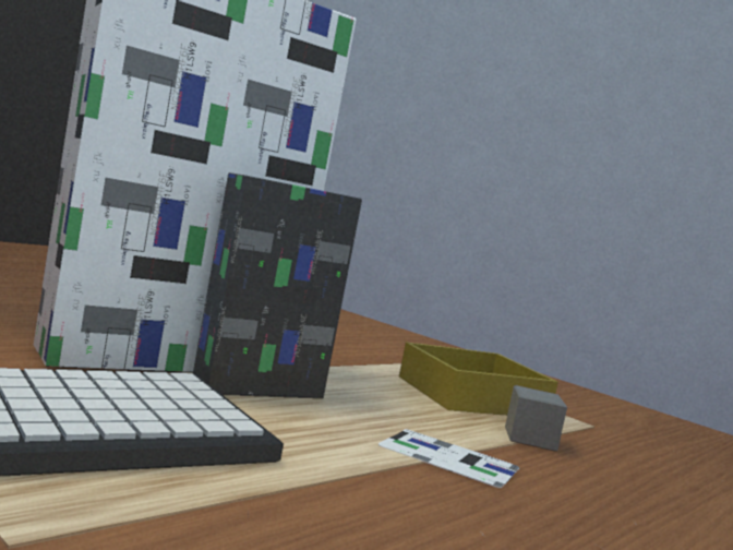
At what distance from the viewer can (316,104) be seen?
1.947 feet

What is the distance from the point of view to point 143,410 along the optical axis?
0.414 meters

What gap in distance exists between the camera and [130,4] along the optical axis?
50.2 centimetres

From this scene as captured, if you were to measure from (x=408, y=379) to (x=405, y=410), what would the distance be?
0.100 m

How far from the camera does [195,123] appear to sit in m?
0.542

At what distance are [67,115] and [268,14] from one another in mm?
699

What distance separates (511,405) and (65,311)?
1.146 ft

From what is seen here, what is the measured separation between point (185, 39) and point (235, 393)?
261 mm

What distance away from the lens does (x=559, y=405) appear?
0.559 m

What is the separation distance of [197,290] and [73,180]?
0.407 feet

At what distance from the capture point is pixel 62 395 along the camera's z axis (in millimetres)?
412

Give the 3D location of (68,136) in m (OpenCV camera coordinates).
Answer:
(-0.223, -0.103, 0.539)

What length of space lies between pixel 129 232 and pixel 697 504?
1.459 ft

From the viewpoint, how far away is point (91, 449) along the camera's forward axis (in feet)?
1.168

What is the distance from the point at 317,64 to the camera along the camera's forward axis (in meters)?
0.588

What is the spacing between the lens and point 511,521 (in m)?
0.412

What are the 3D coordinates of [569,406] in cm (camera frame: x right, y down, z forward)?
(20.4, 13.2, 74.0)

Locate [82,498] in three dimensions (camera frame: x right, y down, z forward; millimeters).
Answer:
(-130, 102, 331)
